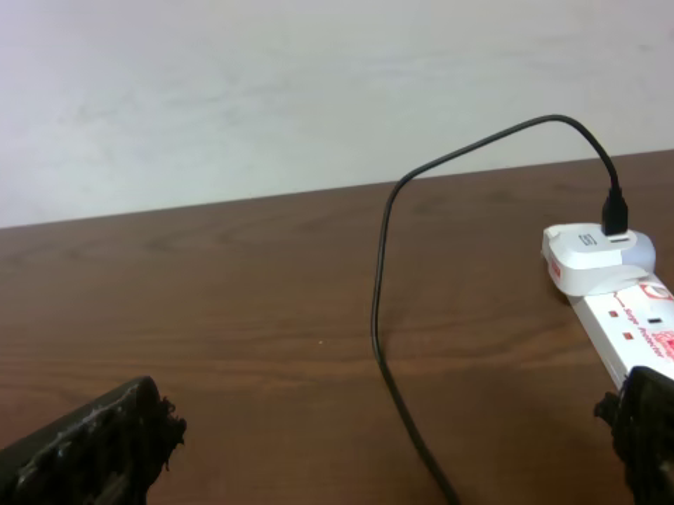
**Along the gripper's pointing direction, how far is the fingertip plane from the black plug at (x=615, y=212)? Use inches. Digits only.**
9.6

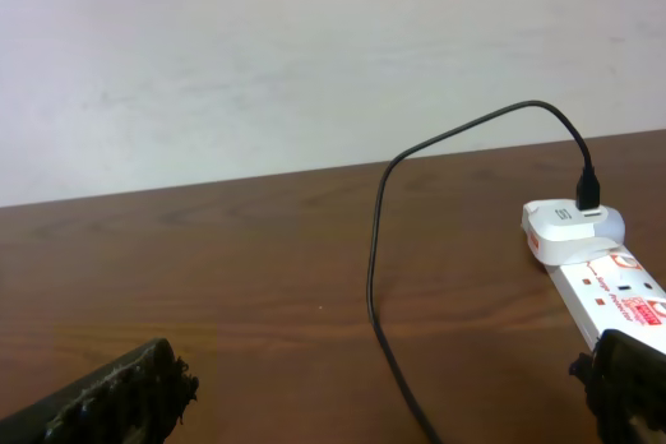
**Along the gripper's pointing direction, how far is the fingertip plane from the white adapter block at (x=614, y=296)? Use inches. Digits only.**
7.0

